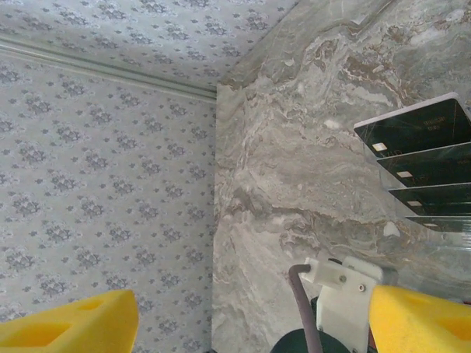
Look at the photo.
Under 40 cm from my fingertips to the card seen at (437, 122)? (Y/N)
Y
